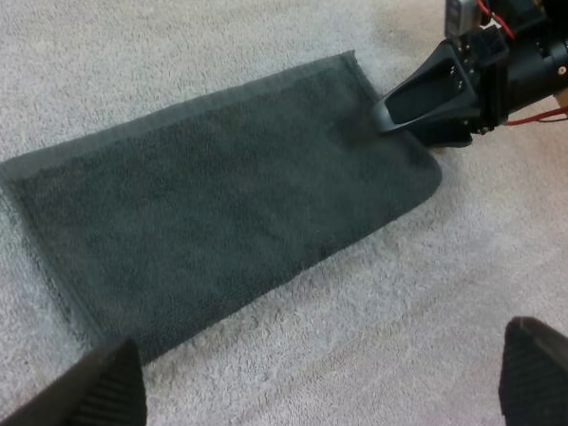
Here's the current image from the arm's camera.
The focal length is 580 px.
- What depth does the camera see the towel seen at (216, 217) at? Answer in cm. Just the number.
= 38
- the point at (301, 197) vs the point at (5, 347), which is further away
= point at (301, 197)
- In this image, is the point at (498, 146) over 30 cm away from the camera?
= yes
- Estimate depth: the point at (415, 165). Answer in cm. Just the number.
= 48
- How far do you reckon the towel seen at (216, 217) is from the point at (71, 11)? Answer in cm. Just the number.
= 17
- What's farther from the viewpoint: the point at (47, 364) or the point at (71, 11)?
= point at (71, 11)
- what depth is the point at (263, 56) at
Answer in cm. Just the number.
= 46
